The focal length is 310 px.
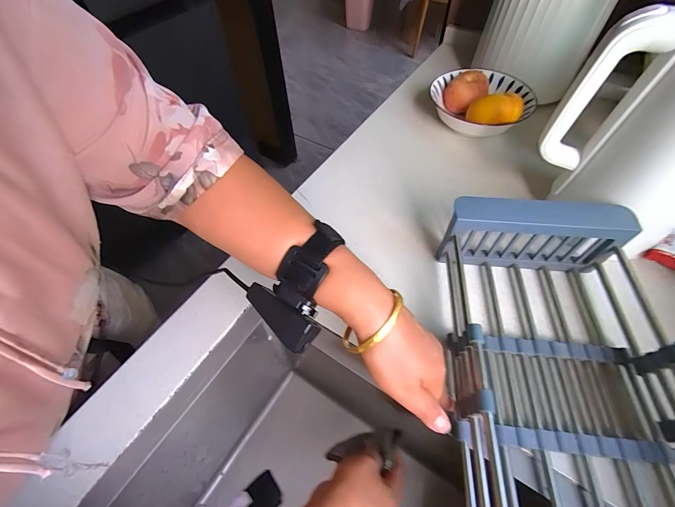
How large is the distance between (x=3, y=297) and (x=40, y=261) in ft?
0.093

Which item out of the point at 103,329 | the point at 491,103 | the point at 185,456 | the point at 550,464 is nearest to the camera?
the point at 550,464

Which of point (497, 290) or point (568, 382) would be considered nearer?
point (568, 382)

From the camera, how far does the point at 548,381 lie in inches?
13.09

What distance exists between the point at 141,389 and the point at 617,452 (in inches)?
18.47

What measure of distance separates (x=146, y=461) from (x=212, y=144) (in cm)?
31.6

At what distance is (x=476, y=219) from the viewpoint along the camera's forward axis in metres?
0.347

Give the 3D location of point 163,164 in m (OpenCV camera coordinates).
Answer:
(-0.129, -0.066, 0.229)

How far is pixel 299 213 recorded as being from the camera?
259mm

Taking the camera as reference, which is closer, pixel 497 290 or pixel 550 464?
pixel 550 464

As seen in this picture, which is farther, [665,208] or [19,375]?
[665,208]

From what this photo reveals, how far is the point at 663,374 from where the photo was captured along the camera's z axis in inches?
11.47

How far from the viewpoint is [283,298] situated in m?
0.267

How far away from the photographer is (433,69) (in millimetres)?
649

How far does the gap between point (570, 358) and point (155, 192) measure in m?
0.436

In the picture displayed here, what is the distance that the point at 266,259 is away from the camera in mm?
253

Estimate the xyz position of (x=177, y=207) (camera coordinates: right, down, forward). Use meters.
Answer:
(-0.134, -0.039, 0.259)

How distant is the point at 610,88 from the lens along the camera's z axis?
1.970 feet

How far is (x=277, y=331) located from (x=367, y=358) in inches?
3.16

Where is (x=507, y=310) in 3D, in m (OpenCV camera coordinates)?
(0.208, 0.069, 0.377)

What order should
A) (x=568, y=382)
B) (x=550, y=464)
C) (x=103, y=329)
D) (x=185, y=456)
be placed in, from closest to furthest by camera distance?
(x=550, y=464) → (x=568, y=382) → (x=185, y=456) → (x=103, y=329)

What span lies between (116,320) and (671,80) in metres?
0.715

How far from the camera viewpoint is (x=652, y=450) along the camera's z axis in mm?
282
